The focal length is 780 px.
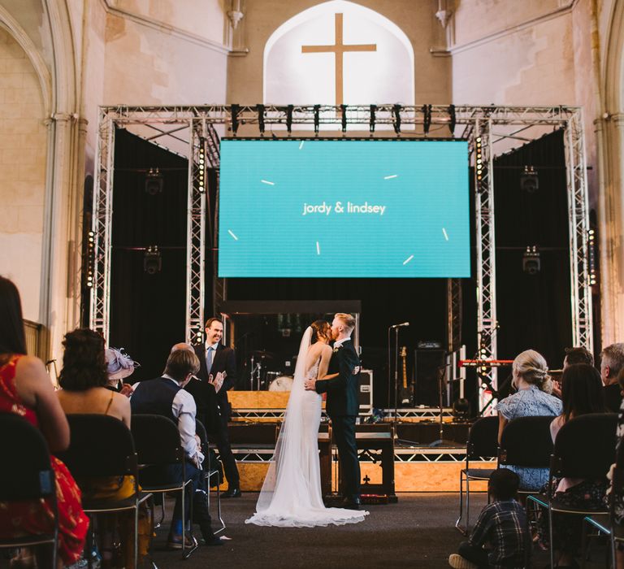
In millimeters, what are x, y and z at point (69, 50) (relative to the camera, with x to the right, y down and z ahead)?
(-3797, -3657, 12250)

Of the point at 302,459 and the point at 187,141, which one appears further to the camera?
the point at 187,141

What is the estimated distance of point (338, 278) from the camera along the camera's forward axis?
14.1 metres

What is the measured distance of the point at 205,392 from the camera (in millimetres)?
6488

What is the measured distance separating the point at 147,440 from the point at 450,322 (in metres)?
9.46

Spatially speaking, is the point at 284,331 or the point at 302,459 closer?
the point at 302,459

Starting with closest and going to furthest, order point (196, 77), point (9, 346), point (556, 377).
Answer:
point (9, 346), point (556, 377), point (196, 77)

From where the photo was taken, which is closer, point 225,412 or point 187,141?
point 225,412

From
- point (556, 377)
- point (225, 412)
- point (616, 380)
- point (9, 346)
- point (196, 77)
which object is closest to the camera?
point (9, 346)

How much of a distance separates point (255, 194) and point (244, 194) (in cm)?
16

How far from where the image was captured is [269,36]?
16.2m

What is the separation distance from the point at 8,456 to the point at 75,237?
32.8 ft

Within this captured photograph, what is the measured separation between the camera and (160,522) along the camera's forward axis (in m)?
5.77

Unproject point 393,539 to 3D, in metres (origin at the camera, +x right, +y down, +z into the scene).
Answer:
(0.55, 1.71, 5.24)

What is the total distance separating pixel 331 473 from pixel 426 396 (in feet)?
16.9

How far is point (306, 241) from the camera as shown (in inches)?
476

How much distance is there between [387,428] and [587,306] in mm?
5721

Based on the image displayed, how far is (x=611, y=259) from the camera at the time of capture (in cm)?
1205

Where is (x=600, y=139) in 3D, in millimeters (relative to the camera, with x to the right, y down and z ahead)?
(4574, -2296, 12391)

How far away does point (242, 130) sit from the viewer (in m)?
15.6

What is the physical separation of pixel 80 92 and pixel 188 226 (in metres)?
2.76

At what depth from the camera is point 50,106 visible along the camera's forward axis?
12297mm

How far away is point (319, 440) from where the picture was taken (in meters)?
7.49
